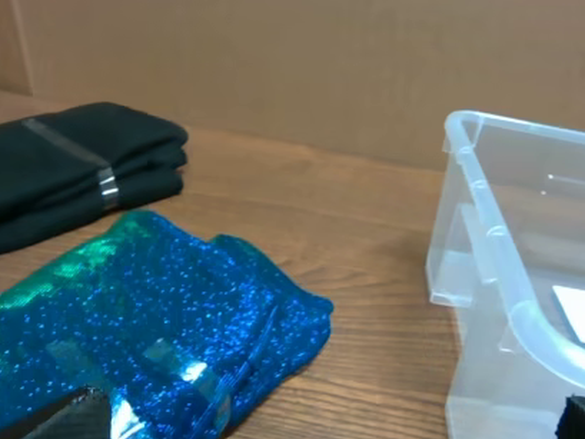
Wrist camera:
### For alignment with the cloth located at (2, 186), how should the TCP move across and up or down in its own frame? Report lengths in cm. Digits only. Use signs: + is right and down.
(-25.2, 3.8)

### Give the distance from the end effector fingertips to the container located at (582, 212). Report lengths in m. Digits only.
0.390

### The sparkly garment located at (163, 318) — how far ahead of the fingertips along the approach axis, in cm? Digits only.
13.2

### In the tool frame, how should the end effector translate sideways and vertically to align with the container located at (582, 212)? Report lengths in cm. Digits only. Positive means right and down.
(22.1, 7.8)

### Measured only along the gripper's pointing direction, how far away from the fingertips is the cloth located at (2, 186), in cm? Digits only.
26.4

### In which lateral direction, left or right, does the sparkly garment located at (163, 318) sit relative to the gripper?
left

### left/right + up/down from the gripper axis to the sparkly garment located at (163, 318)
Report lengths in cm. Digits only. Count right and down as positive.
(-8.9, 6.7)

